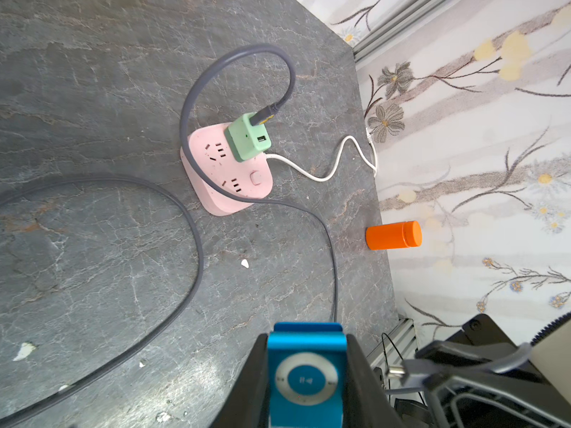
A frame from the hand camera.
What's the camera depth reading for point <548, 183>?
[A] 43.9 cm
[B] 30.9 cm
A

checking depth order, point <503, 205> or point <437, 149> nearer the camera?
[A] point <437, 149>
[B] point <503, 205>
B

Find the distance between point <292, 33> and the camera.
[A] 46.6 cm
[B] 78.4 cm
A

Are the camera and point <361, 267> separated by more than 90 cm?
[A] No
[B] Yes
A

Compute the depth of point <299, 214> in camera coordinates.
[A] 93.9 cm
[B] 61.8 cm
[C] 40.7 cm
C

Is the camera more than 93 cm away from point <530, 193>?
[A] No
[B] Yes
A

